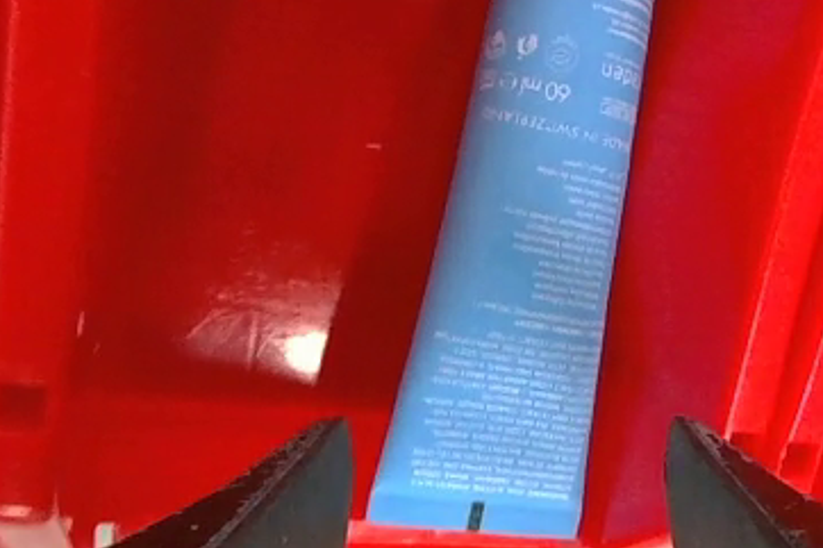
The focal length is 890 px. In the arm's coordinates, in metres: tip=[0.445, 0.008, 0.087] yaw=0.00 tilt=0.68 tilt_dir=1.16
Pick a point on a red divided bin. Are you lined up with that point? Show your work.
Red divided bin: at (176, 226)
Spot straight below the gripper: (467, 388)
Error right in the image ≈ -0.052 m
Error up in the image ≈ 0.029 m
Image right, in the arm's axes = (cos(yaw), sin(yaw)) = (cos(0.00), sin(0.00)) = (1.000, 0.000)
Image up, in the arm's axes = (-sin(yaw), cos(yaw)) = (0.000, 1.000)
Move = error right × image right + error up × image up = -0.052 × (1.000, 0.000) + 0.029 × (0.000, 1.000) = (-0.052, 0.029) m
Goal = tip + move = (0.445, 0.008) + (-0.052, 0.029) = (0.393, 0.037) m
Length of the move = √((-0.052)² + 0.029²) = 0.060 m
Lined up (within 0.02 m)? 0.060 ≥ 0.02, so no
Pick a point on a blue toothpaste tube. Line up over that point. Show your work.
Blue toothpaste tube: at (485, 453)
Spot straight below the gripper: (467, 388)
Error right in the image ≈ 0.003 m
Error up in the image ≈ -0.014 m
Image right, in the arm's axes = (cos(yaw), sin(yaw)) = (cos(0.00), sin(0.00)) = (1.000, 0.000)
Image up, in the arm's axes = (-sin(yaw), cos(yaw)) = (0.000, 1.000)
Move = error right × image right + error up × image up = 0.003 × (1.000, 0.000) + (-0.014) × (0.000, 1.000) = (0.003, -0.014) m
Goal = tip + move = (0.445, 0.008) + (0.003, -0.014) = (0.448, -0.006) m
Length of the move = √(0.003² + (-0.014)²) = 0.014 m
Lined up before the move (within 0.02 m)? 0.014 < 0.02, so yes
